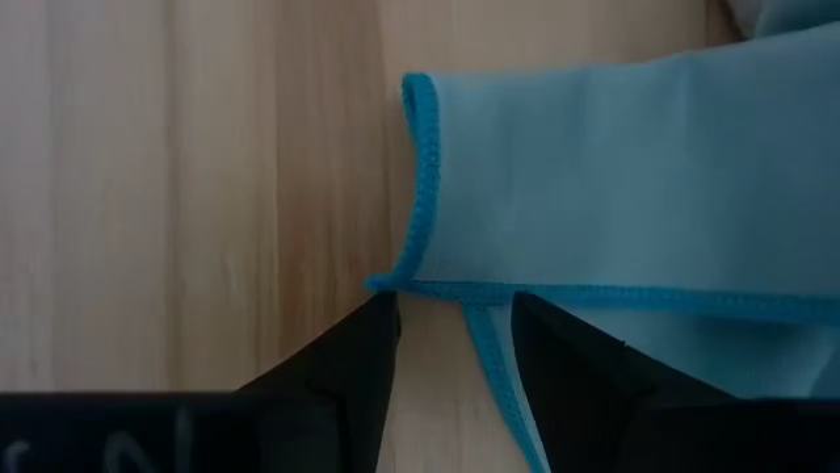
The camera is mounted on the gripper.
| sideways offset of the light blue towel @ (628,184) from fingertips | 0.049m right. |
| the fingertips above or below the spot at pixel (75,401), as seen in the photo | Above. |
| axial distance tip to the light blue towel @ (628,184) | 0.024m. |
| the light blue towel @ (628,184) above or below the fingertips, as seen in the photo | Above. |
